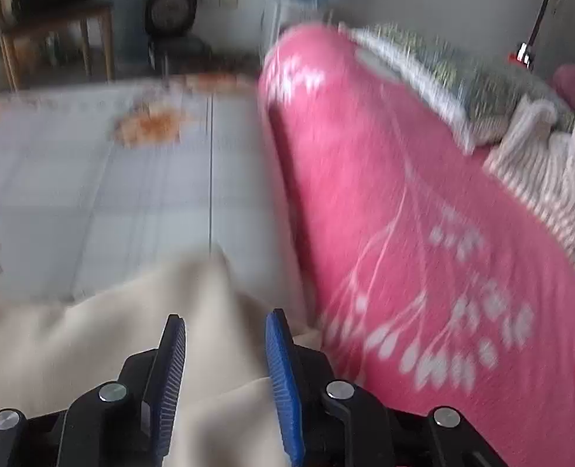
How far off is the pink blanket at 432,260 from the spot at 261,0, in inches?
Approx. 67.0 in
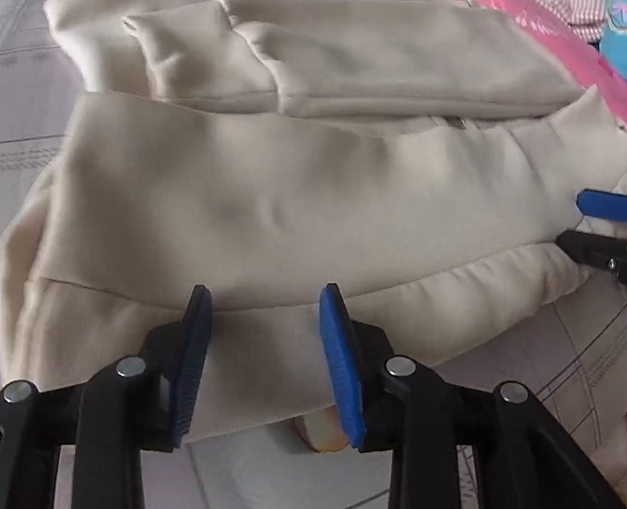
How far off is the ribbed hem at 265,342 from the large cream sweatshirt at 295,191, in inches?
Approx. 2.7 in
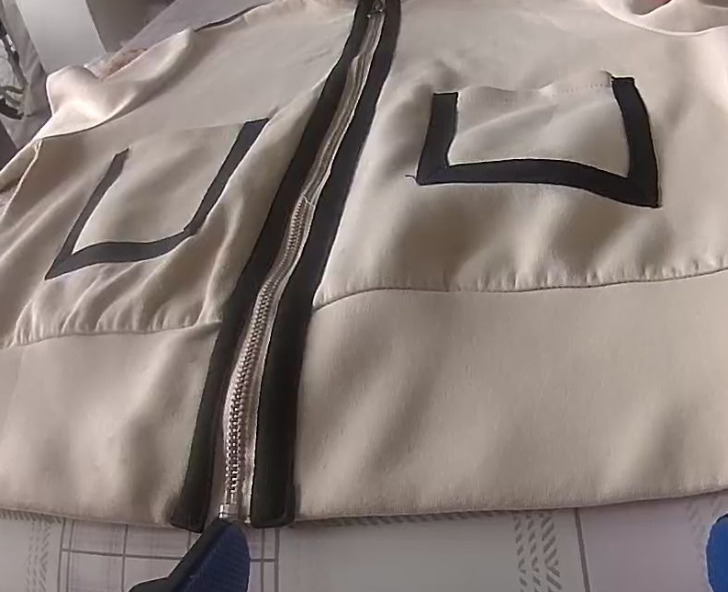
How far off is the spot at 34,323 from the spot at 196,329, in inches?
Approx. 4.7 in
